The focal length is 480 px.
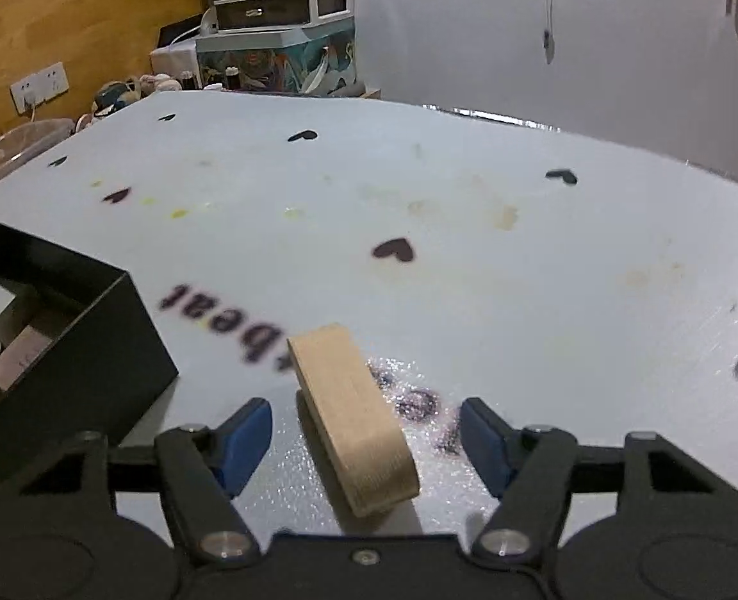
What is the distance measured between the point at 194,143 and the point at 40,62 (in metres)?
0.922

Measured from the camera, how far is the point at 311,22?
3.410 ft

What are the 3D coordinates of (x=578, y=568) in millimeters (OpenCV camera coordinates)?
(26, 33, 48)

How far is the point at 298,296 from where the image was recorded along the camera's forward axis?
11.03 inches

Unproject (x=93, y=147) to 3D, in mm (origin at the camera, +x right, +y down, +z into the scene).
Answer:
(-366, -200, 536)

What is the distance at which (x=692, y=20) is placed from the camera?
734 millimetres

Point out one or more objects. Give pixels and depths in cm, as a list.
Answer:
- white heart-printed table [488,241]: 30.5 cm
- open black rectangular box [116,338]: 19.2 cm
- tan wooden oval block [353,415]: 16.7 cm

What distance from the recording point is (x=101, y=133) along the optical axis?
1.909 feet

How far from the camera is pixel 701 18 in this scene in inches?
28.31

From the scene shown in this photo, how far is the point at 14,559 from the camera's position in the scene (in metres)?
0.043

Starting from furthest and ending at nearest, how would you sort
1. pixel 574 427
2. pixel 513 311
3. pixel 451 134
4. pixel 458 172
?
1. pixel 451 134
2. pixel 458 172
3. pixel 513 311
4. pixel 574 427

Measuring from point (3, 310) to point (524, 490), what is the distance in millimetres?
318

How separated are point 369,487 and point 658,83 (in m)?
1.130

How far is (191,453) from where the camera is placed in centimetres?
8.2

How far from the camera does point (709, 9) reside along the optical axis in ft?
2.273

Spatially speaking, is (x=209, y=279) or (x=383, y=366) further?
(x=209, y=279)

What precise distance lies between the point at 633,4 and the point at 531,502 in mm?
1148

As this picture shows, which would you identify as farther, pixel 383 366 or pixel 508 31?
pixel 508 31
